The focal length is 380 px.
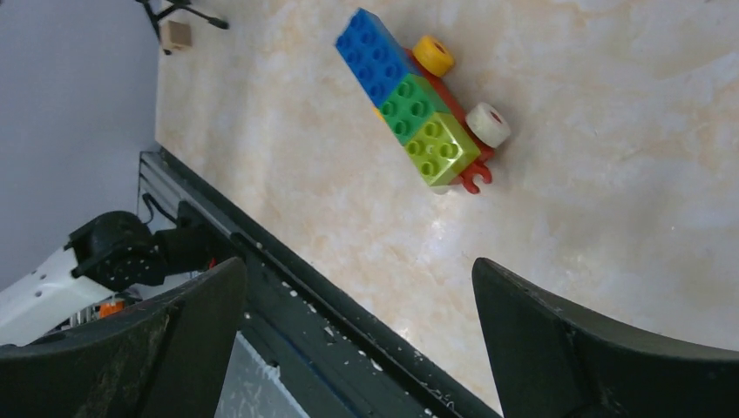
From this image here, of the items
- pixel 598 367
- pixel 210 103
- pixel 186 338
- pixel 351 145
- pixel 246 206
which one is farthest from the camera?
pixel 210 103

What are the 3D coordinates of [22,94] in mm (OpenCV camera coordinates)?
(-525, -177, 563)

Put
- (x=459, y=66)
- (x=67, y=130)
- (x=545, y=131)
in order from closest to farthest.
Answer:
(x=545, y=131) < (x=459, y=66) < (x=67, y=130)

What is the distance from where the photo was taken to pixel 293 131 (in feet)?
1.277

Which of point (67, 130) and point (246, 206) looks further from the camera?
point (67, 130)

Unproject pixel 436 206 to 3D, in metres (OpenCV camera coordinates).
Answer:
(0.049, -0.004, 0.280)

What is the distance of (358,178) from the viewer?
1.087ft

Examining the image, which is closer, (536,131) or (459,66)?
(536,131)

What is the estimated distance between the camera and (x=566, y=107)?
0.702 feet

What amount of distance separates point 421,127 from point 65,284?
0.424 metres

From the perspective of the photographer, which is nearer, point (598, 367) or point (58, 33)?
point (598, 367)

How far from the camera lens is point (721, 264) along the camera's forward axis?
0.574 ft

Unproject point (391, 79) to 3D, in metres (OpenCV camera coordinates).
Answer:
(0.014, -0.083, 0.237)

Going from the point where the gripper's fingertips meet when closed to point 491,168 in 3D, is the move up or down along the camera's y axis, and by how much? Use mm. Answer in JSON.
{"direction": "up", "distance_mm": 49}

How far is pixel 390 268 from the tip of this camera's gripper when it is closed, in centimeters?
17.0

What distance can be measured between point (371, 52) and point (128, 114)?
2.016 ft

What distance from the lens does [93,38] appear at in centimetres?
59.6

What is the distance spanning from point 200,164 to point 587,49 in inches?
19.68

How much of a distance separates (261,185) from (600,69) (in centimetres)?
34.7

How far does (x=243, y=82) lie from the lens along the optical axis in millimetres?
445

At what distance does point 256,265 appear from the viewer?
0.456 m

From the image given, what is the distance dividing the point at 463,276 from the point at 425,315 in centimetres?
4.9

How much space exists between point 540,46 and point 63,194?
0.769 meters

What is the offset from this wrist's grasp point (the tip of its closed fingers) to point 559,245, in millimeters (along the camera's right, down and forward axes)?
(117, -1, 74)

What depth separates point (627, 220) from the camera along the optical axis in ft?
0.651

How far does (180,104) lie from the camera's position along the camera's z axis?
0.573m

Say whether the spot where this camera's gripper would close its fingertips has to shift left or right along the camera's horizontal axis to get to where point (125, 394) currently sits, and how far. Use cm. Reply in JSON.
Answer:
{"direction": "left", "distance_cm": 4.4}
